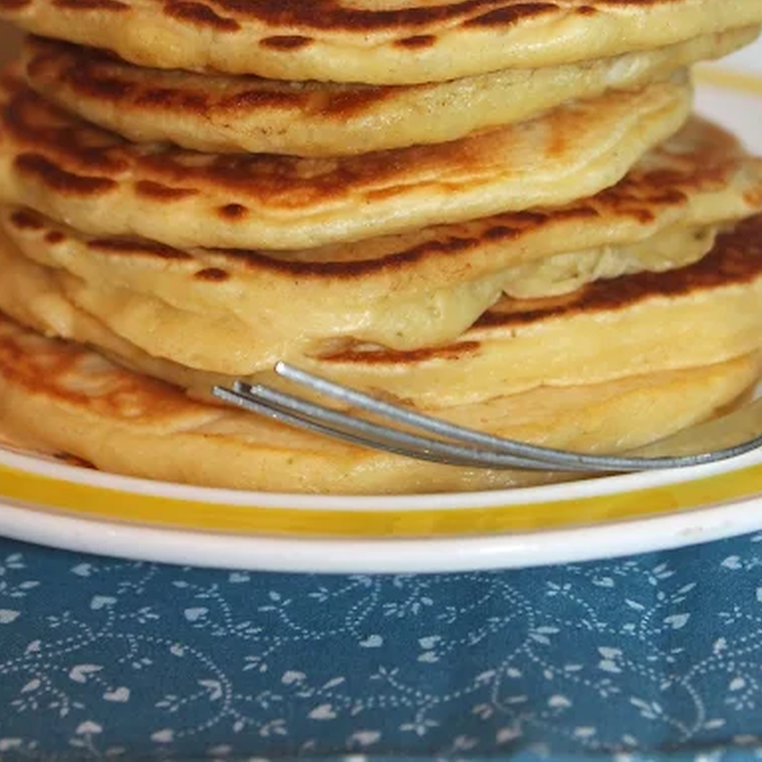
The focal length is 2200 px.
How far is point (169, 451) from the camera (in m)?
0.30
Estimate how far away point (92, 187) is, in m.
0.30
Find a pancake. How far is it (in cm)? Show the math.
Position in the image: (332, 106)
Edges: (34, 88), (755, 34)
Size in pixels = sqrt((755 - 34)**2 + (88 - 34)**2) = 723 px
Actual size ~ 9.9 cm
Distance from the camera = focal length * actual size / size in pixels = 2200 * 9.9 / 723 = 30.1 cm
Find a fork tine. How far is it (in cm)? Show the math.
Position in the image: (429, 429)
Edges: (235, 385), (683, 465)
Size in pixels = sqrt((683 - 235)**2 + (465 - 385)**2) = 455 px
Actual size ~ 5.9 cm
Distance from the camera = focal length * actual size / size in pixels = 2200 * 5.9 / 455 = 28.5 cm
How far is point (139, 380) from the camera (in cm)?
31.0
